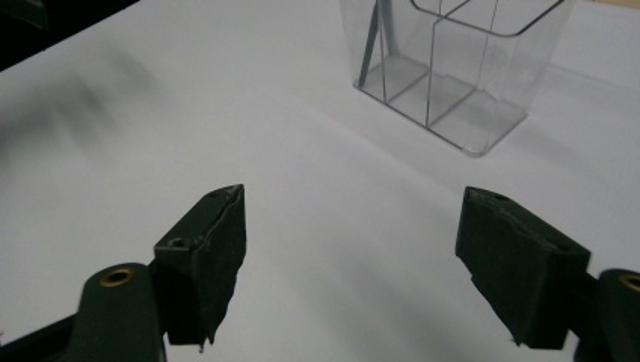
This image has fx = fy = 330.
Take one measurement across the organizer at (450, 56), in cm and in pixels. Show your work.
Physical span ≈ 13.0 cm
Opposite edges: (352, 77), (541, 77)
Apparent span = 541 - 352 = 189 px
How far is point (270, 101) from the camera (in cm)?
28.9
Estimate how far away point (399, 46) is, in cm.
20.2
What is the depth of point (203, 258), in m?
0.069
